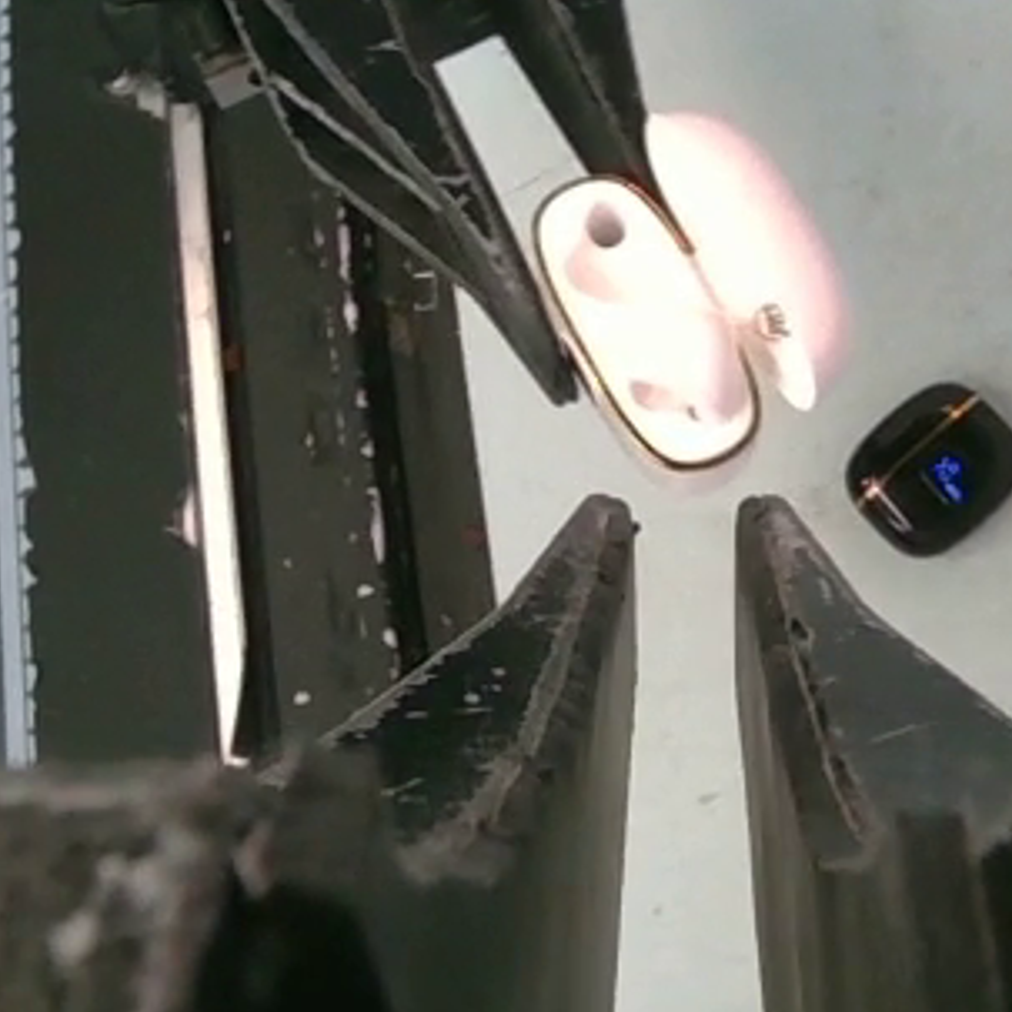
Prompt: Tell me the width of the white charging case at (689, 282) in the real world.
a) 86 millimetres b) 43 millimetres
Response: b

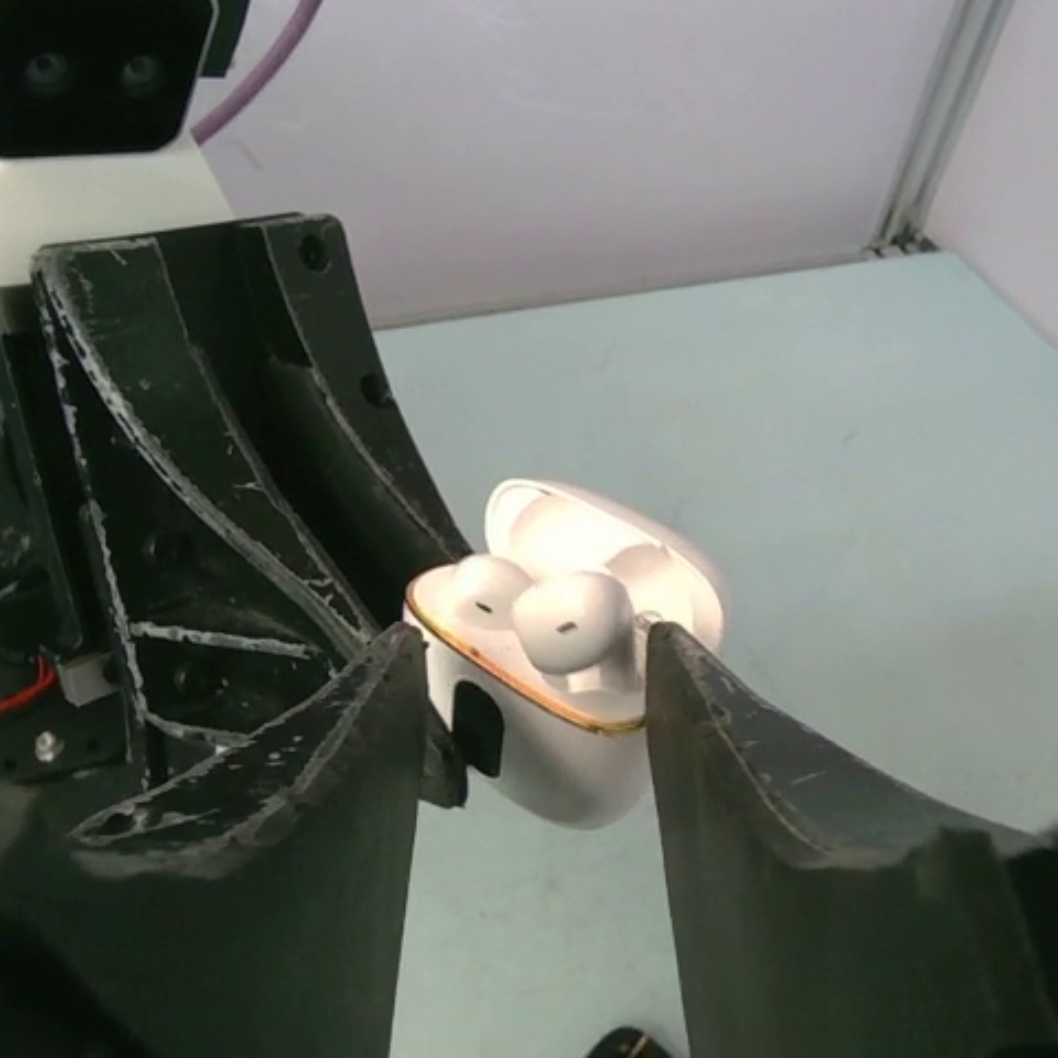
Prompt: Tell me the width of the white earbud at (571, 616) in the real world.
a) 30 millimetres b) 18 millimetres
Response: b

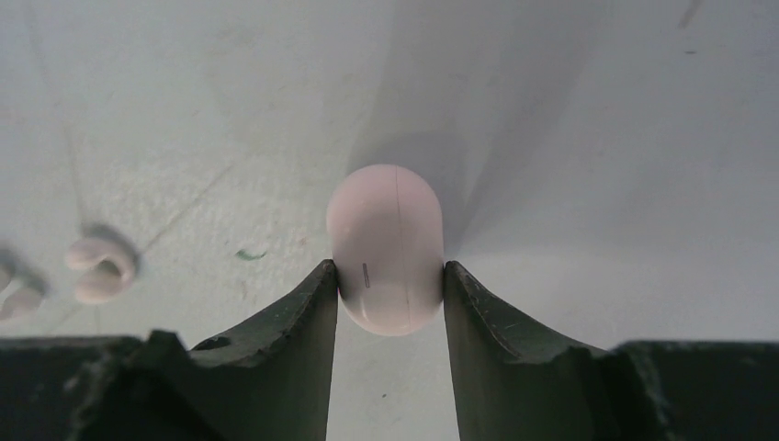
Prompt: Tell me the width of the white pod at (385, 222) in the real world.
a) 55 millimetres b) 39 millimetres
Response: b

